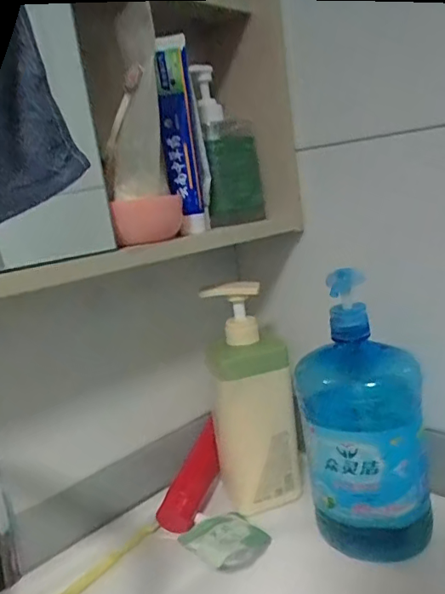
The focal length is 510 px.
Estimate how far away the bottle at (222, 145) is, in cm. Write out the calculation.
Edges: (207, 63), (229, 225)
Actual size: about 17.1 cm
Size in the image = sqrt((229 - 207)^2 + (225 - 63)^2) = 163 px
Distance from the camera = focal length * actual size / size in the image = 510 * 17.1 / 163 = 53.5 cm
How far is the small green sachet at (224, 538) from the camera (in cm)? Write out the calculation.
Edges: (199, 521), (254, 562)
Actual size: about 6.9 cm
Size in the image = sqrt((254 - 199)^2 + (562 - 521)^2) = 69 px
Distance from the camera = focal length * actual size / size in the image = 510 * 6.9 / 69 = 51.0 cm
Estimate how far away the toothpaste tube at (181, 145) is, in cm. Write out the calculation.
Edges: (167, 35), (189, 234)
Actual size: about 18.4 cm
Size in the image = sqrt((189 - 167)^2 + (234 - 35)^2) = 200 px
Distance from the camera = focal length * actual size / size in the image = 510 * 18.4 / 200 = 46.9 cm
